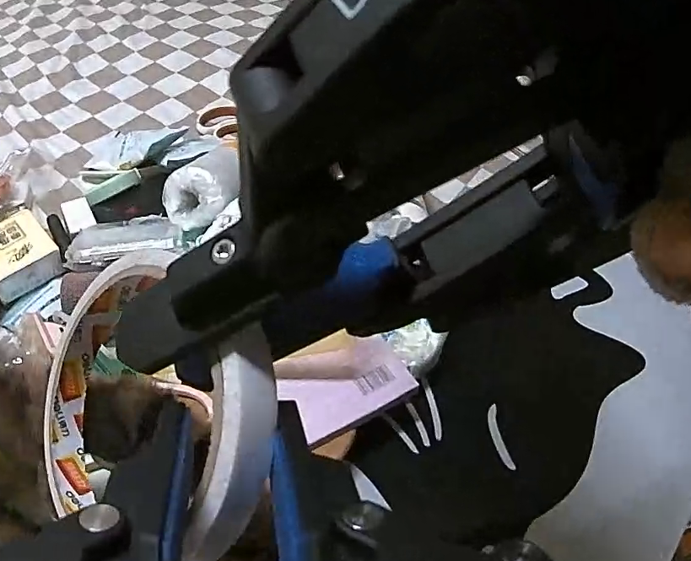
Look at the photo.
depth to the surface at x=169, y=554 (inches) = 2.8
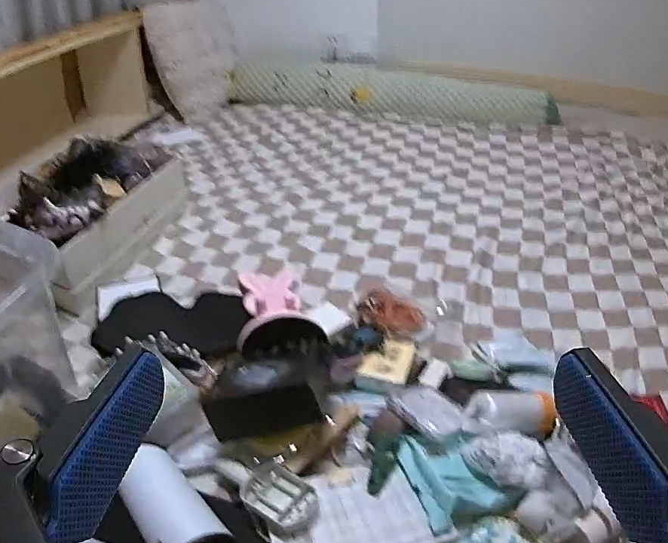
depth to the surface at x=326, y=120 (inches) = 45.2
